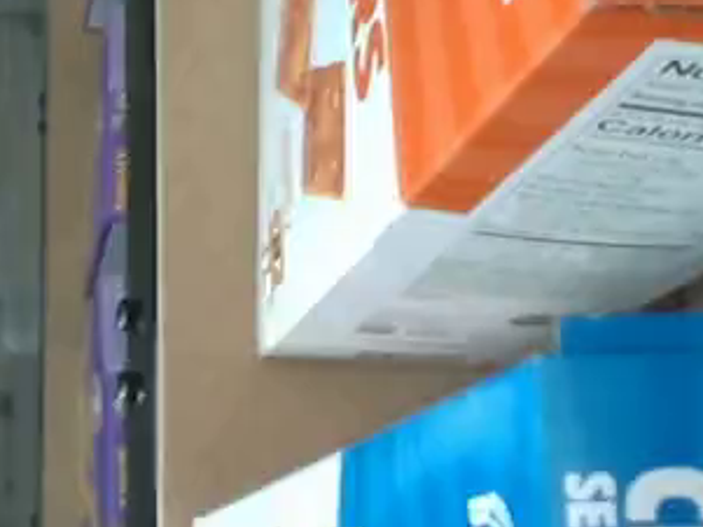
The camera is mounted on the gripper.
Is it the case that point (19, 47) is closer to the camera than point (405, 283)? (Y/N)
N
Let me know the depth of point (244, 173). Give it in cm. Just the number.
36.3
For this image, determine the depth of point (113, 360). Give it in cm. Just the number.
79.9
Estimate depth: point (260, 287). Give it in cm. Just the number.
35.1
